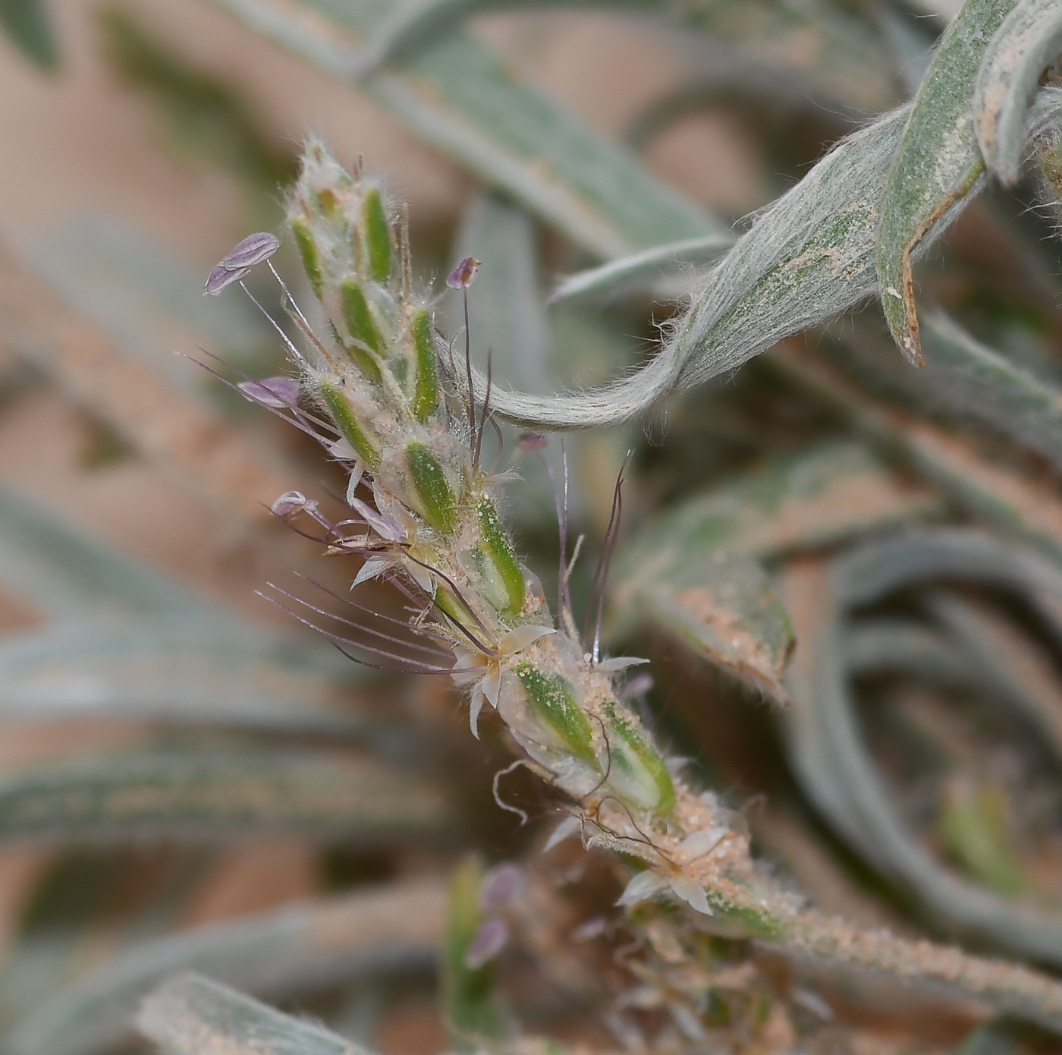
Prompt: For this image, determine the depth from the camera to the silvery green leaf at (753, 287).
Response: Looks like 5.4 cm.

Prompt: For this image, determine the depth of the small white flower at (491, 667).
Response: Looks like 5.3 cm.

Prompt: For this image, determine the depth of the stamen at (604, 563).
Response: Looks like 6.3 cm.

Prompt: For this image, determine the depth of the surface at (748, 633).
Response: Looks like 6.5 cm.

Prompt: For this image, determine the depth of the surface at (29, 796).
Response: Looks like 8.5 cm.

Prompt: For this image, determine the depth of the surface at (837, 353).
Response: Looks like 7.3 cm.

